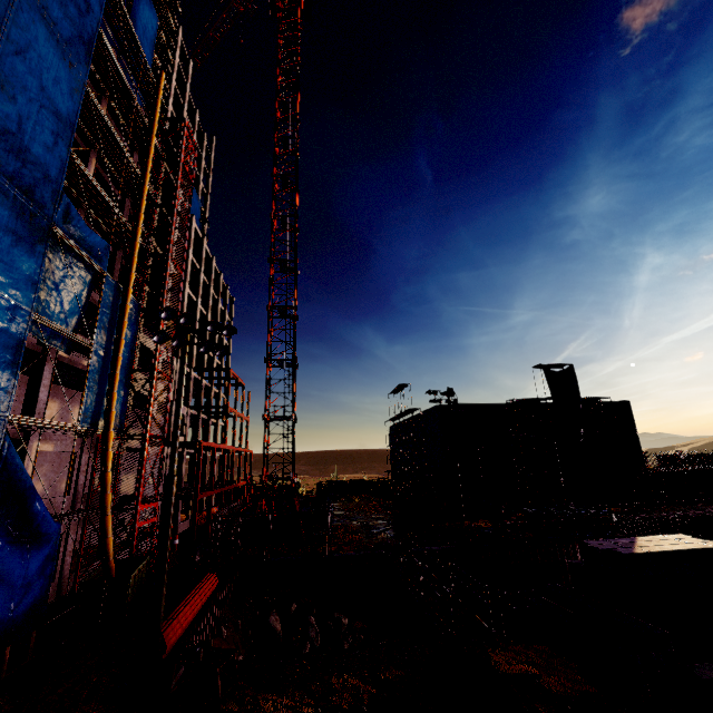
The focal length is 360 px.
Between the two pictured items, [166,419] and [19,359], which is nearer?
[19,359]

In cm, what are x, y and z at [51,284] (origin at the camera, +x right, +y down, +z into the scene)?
(-1329, -314, 1555)

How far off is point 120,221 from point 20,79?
7508mm

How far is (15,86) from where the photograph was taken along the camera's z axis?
13.1 meters

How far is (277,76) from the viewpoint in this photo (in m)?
42.0

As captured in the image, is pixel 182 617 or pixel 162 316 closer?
pixel 162 316

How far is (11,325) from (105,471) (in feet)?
26.7

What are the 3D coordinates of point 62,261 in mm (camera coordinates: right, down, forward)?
(-13329, -4325, 16188)

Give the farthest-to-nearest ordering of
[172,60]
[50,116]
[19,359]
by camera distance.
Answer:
[172,60], [50,116], [19,359]

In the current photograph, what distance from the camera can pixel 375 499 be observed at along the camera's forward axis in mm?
53719

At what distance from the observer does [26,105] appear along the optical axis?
13.6 m

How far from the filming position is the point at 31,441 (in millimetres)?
16031

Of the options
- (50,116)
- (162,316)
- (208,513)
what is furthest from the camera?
(208,513)

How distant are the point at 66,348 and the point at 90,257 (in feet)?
14.9

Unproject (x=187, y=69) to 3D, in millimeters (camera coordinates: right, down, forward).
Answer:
(-22917, -38952, 48406)

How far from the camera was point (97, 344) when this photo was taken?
59.2ft

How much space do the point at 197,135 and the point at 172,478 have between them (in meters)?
61.1

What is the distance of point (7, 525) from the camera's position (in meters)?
12.7

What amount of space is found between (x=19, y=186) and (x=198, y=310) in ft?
87.8

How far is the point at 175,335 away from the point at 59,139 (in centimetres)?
1113

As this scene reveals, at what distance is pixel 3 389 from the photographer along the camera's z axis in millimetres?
12555

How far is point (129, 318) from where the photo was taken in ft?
69.6
